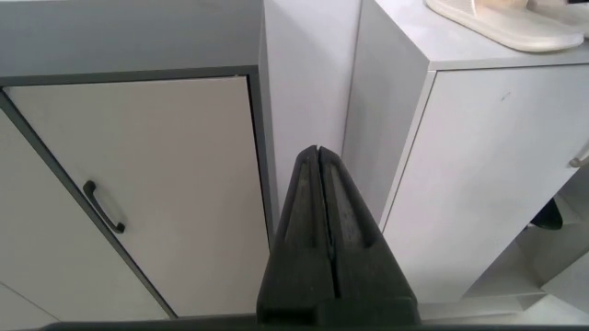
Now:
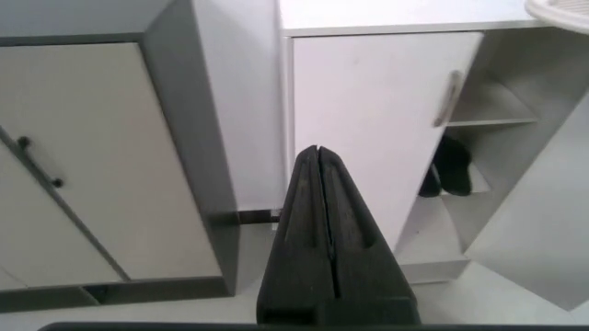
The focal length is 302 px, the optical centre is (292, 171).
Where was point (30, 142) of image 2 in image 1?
[96, 186]
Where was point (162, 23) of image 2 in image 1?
[260, 47]
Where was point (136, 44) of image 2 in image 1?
[246, 78]
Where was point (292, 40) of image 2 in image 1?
[436, 74]
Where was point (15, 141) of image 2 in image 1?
[79, 185]
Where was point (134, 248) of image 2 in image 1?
[189, 289]
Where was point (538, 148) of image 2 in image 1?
out of view
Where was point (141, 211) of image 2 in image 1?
[206, 254]
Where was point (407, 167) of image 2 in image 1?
[518, 209]
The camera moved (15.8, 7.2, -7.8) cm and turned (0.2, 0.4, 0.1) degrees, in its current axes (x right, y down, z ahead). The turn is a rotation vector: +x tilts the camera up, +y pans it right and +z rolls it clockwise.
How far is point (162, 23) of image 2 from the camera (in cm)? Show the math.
In image 1: (260, 47)
Lens distortion: small
Corrected for the turn = (260, 47) rotated by (-0.2, -0.4, -0.1) degrees = (258, 48)
Disparity in x = 258 - 162 = 96 px
Pixels from centre = 258 - 292 = -34 px
Depth = (focal length * move right - pixels from centre * move ahead) / disparity = (302 * 15.8 - (-34) * (-7.8)) / 96 = (4771.6 - 265.2) / 96 = 4506.4 / 96 = 46.9 cm
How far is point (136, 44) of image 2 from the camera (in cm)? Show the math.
In image 1: (246, 78)
Lens distortion: small
Corrected for the turn = (246, 78) rotated by (-0.2, -0.4, -0.1) degrees = (244, 79)
Disparity in x = 244 - 136 = 108 px
Pixels from centre = 244 - 292 = -48 px
Depth = (focal length * move right - pixels from centre * move ahead) / disparity = (302 * 15.8 - (-48) * (-7.8)) / 108 = (4771.6 - 374.4) / 108 = 4397.2 / 108 = 40.7 cm
